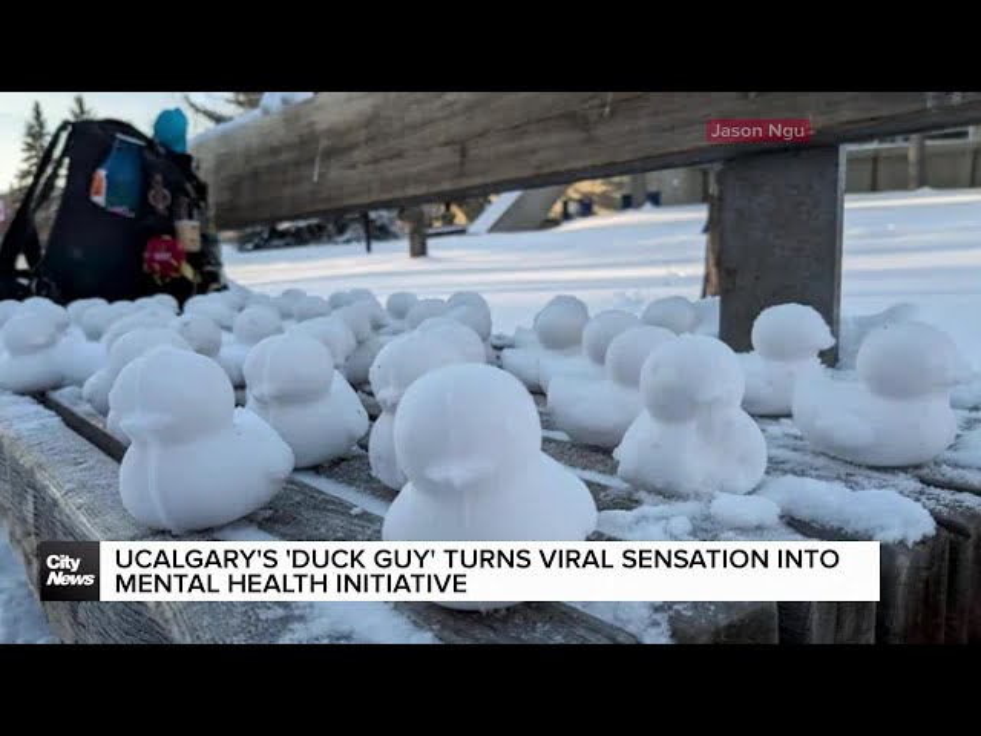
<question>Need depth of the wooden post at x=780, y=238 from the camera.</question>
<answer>881 mm</answer>
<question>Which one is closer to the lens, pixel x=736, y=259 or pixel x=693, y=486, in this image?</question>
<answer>Pixel x=693, y=486</answer>
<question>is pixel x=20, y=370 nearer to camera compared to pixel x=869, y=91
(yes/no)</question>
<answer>No</answer>
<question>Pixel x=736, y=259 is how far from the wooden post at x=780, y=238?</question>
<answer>42 mm</answer>
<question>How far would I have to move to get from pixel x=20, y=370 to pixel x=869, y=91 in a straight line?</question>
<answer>687 mm</answer>
